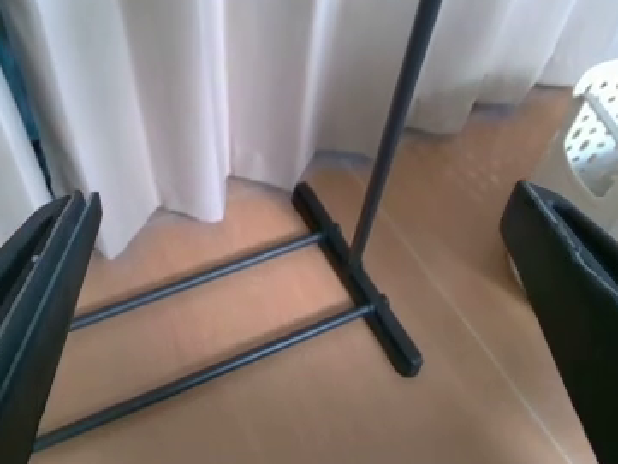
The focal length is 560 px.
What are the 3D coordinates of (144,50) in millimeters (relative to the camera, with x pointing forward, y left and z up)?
(722, 219, 241)

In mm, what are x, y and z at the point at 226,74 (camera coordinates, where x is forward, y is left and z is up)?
(873, 131, 249)

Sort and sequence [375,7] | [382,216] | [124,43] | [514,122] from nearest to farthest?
[124,43] → [375,7] → [382,216] → [514,122]

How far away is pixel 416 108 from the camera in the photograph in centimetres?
115.4

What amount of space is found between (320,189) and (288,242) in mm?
160

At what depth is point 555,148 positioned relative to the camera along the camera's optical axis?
2.813 feet

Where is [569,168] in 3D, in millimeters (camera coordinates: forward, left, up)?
(803, -357, 88)

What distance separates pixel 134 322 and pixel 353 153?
0.543 meters

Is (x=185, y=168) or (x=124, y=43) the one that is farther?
(x=185, y=168)

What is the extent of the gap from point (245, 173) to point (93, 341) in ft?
1.345

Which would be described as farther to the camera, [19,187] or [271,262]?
[271,262]

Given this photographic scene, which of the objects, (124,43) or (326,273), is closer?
(124,43)

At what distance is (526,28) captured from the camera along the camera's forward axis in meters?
1.099

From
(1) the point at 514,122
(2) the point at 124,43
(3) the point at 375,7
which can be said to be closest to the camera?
(2) the point at 124,43

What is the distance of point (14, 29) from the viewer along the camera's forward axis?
585 mm

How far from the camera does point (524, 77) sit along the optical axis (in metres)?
1.227

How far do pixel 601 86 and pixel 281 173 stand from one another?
1.796ft

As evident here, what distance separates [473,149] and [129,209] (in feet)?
2.430

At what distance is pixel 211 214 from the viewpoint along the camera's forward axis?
0.986 metres

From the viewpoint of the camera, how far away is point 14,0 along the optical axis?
1.818 ft

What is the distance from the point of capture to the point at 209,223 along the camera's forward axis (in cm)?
102.7

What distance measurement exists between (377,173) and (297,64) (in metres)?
0.213

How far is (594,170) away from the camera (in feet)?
3.570
